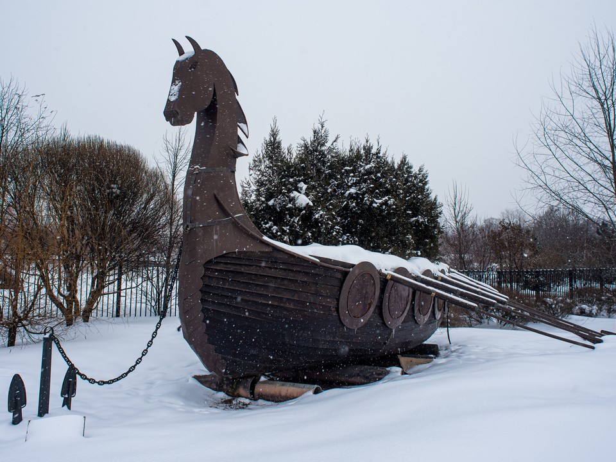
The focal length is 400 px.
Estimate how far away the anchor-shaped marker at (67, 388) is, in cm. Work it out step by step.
Opposite edges: (73, 367), (67, 408)
Actual span parallel to the image plane ≈ 31.4 cm
Span in pixels = √((73 − 67)² + (408 − 367)²) = 41 px
Depth = focal length × actual span / span in pixels = 400 × 31.4 / 41 = 306.3 cm
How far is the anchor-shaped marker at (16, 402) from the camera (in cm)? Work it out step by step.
Opposite edges: (17, 373), (17, 424)
Actual span parallel to the image plane ≈ 33.6 cm
Span in pixels = 424 − 373 = 51 px
Depth = focal length × actual span / span in pixels = 400 × 33.6 / 51 = 263.5 cm
